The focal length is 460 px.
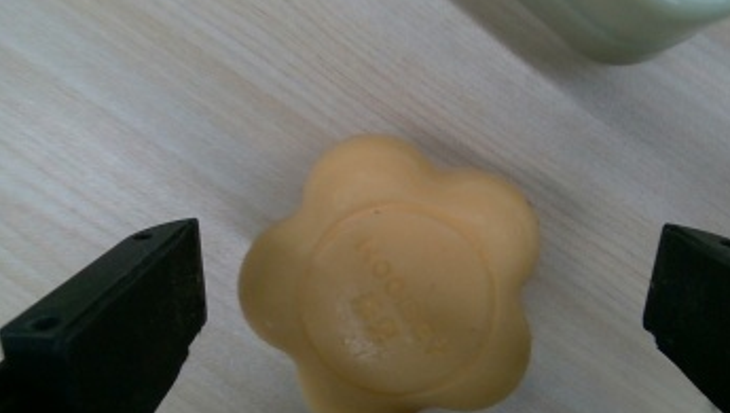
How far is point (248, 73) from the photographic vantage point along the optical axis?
0.120 m

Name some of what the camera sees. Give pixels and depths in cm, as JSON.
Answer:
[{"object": "flower-shaped orange soap", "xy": [390, 286], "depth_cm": 8.8}, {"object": "wooden table", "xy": [89, 83], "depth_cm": 12.2}, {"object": "pale green soap dish", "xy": [616, 1], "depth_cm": 9.0}]

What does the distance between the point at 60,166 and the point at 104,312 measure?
0.269 ft

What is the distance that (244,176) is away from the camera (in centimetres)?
12.3

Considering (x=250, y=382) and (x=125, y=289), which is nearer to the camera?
(x=125, y=289)

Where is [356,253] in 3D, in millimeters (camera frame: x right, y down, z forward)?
(-2, 9, 88)

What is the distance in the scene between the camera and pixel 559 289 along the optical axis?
123 mm

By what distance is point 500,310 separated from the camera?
0.089 m

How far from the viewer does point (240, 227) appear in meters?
0.125

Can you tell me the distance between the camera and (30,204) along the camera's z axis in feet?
0.416

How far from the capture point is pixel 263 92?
0.395 ft

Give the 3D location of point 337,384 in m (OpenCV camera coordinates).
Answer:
(-0.005, 0.035, 0.092)

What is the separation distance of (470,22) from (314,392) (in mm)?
96

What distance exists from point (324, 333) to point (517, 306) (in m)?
0.039

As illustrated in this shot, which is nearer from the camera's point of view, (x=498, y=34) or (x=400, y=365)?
(x=400, y=365)

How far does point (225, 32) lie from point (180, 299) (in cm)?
7.2

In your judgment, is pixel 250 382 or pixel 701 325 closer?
pixel 701 325

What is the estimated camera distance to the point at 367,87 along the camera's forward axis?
4.69 inches
